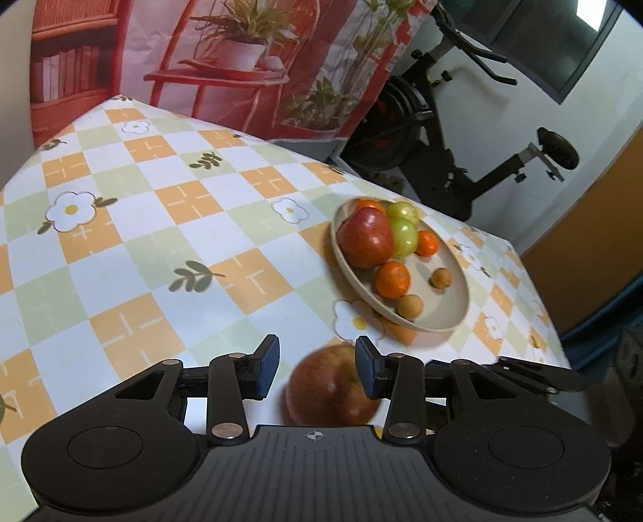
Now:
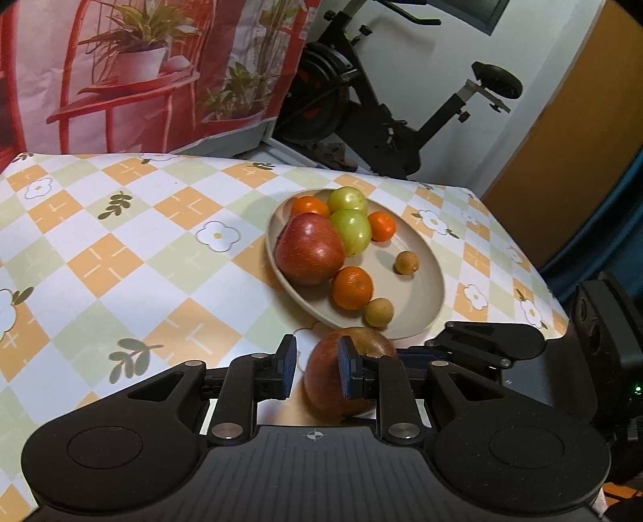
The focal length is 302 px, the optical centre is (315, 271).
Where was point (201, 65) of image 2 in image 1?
[292, 71]
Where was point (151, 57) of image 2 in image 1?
[251, 50]
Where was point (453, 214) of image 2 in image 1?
[490, 257]
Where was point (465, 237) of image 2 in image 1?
[496, 279]
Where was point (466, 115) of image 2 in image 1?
[523, 176]
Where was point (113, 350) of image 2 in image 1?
[180, 267]
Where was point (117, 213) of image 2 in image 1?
[207, 167]
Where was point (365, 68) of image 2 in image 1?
[439, 111]
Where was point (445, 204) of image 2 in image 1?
[484, 247]
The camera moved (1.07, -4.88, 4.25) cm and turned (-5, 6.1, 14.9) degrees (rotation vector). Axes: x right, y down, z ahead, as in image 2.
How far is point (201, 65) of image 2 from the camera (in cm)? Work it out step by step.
In image 1: (292, 71)
Lens distortion: too large to triangulate
Estimated depth ≈ 66.0 cm
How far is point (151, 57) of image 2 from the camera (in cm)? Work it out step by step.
In image 1: (251, 50)
Lens distortion: too large to triangulate
Estimated depth ≈ 49.9 cm
